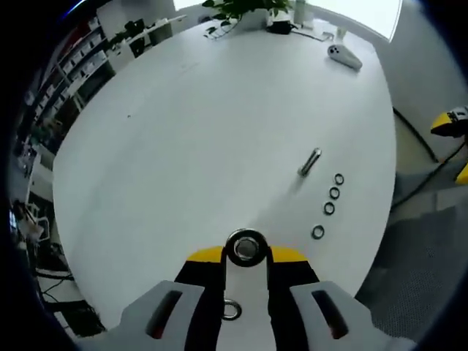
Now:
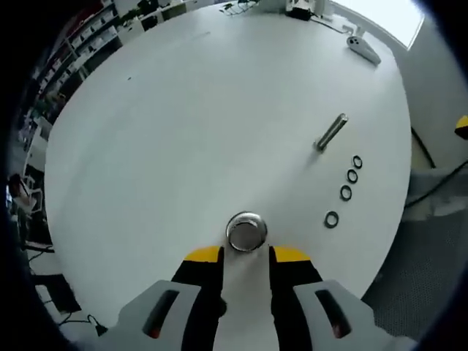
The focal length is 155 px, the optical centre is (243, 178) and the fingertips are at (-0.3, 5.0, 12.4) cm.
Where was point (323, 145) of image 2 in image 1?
[306, 170]
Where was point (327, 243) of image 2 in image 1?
[316, 251]
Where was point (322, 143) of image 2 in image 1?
[304, 169]
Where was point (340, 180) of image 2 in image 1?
[323, 198]
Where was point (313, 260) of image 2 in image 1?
[309, 261]
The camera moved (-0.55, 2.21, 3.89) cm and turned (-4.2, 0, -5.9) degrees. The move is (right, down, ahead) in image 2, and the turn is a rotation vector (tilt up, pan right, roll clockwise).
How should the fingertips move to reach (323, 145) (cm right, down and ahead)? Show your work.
In image 1: (306, 170)
Lens distortion: too large to triangulate
Depth by eye: about 15.8 cm
Right of the camera: about 9.1 cm
Down from the camera: about -3.9 cm
From the fingertips = (right, down, depth) - fingertips = (9.1, -3.9, 15.8) - (-0.3, 5.0, 12.4) = (9.4, -8.9, 3.4) cm
Is that point where the fingertips would close? no
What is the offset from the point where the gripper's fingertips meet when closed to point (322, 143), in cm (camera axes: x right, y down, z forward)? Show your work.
In image 1: (304, 169)
Lens distortion: too large to triangulate
Depth by eye: about 15.8 cm
Right of the camera: about 8.9 cm
Down from the camera: about -4.0 cm
From the fingertips = (right, down, depth) - fingertips = (8.9, -4.0, 15.8) - (-0.3, 5.0, 12.4) = (9.2, -9.0, 3.4) cm
Is that point where the fingertips would close? no
